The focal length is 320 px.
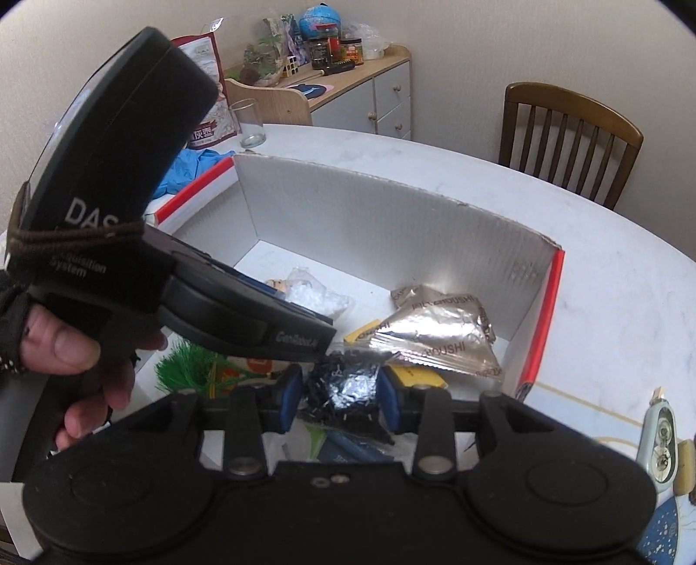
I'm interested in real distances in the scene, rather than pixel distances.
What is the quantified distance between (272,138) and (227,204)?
30.6 centimetres

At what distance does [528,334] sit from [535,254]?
0.051m

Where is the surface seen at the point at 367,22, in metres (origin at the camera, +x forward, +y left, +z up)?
(0.782, -0.085, 0.910)

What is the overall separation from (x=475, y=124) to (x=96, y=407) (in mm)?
1166

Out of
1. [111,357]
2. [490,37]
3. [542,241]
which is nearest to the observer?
[111,357]

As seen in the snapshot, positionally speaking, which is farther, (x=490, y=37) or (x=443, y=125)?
(x=443, y=125)

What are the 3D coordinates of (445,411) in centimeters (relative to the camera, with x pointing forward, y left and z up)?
(8.0, -2.8, -3.1)

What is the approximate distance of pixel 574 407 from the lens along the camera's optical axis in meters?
0.197

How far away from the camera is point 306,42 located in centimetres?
75.1

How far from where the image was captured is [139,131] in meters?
0.061

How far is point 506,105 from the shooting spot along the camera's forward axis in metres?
0.713

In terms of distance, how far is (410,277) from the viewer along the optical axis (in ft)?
0.842

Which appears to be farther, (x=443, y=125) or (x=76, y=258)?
(x=443, y=125)

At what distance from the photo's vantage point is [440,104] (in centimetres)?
92.6

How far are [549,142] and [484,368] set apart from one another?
3.164ft

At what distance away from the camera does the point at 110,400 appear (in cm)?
11.0

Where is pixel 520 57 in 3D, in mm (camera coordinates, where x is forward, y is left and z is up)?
(648, -529, 710)

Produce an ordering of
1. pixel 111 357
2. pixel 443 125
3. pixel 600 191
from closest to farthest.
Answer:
pixel 111 357 → pixel 600 191 → pixel 443 125

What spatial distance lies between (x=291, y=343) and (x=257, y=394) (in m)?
0.027

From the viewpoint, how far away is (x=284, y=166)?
0.809 feet

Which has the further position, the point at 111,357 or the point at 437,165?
the point at 437,165

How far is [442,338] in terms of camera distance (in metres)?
0.195

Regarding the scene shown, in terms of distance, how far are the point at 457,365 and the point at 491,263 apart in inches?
2.81
